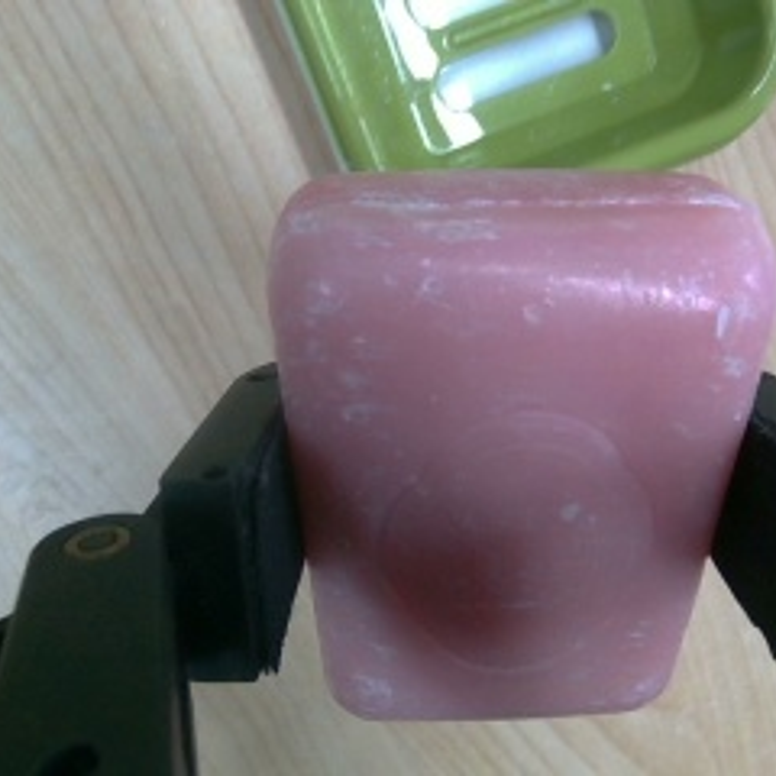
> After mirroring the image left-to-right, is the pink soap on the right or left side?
left
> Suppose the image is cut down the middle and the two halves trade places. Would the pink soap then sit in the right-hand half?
no
